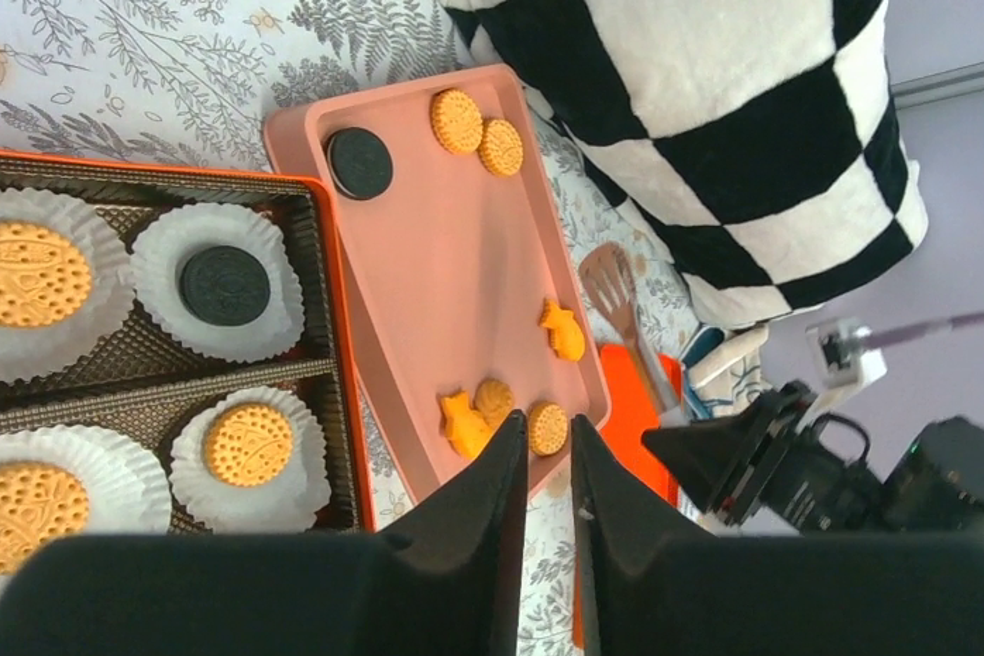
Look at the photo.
1. To reach the pink tray seen at (x=454, y=240), does the round cookie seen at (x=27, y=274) need to go left or right, judging by the image?
Right.
2. If the pink tray seen at (x=454, y=240) is the reference, is the round cookie closer to the camera or farther away?
Closer.
